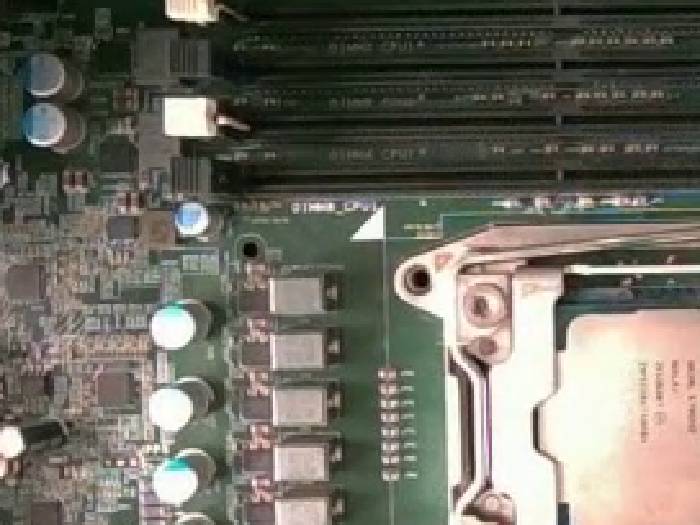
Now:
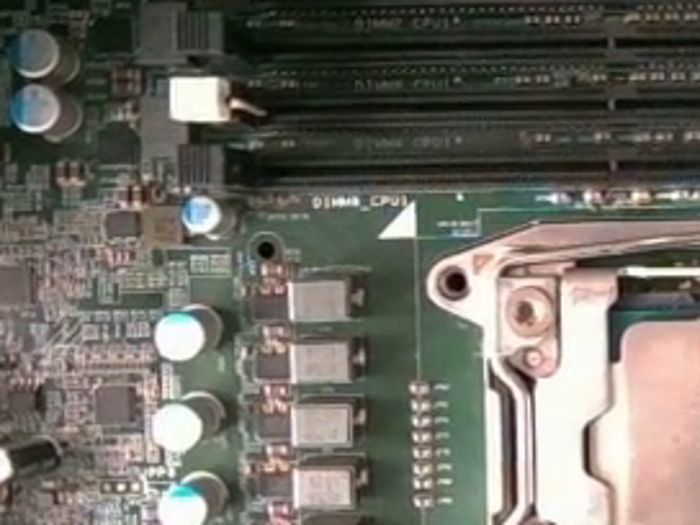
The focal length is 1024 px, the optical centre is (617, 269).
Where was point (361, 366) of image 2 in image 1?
[335, 354]
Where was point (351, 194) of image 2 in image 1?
[326, 200]
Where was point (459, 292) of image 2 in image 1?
[422, 287]
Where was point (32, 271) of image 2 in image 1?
[41, 269]
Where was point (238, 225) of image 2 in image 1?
[225, 228]
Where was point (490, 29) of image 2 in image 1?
[450, 53]
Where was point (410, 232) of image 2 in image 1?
[379, 234]
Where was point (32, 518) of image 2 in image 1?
[40, 490]
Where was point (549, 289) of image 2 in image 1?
[502, 285]
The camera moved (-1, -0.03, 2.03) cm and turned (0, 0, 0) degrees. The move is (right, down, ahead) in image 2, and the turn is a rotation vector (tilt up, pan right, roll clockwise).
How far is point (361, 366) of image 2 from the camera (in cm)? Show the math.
Same point in image 1: (335, 354)
Lens distortion: small
Without the rotation = (335, 354) rotated by (0, 0, 0) degrees = (335, 354)
Disparity in x = 335 - 361 = -26 px
Pixels from centre = 335 - 617 = -282 px
Depth = (focal length × move right - pixels from centre × move ahead) / disparity = (1024 × (-1) - (-282) × 2.03) / (-26) = (-1024 - (-572.46)) / (-26) = -451.54 / (-26) = 17.4 cm
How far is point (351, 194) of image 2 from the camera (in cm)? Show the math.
Same point in image 1: (326, 200)
Lens distortion: small
Without the rotation = (326, 200) rotated by (0, 0, 0) degrees = (326, 200)
Disparity in x = 326 - 351 = -25 px
Pixels from centre = 326 - 617 = -291 px
Depth = (focal length × move right - pixels from centre × move ahead) / disparity = (1024 × (-1) - (-291) × 2.03) / (-25) = (-1024 - (-590.73)) / (-25) = -433.27 / (-25) = 17.3 cm
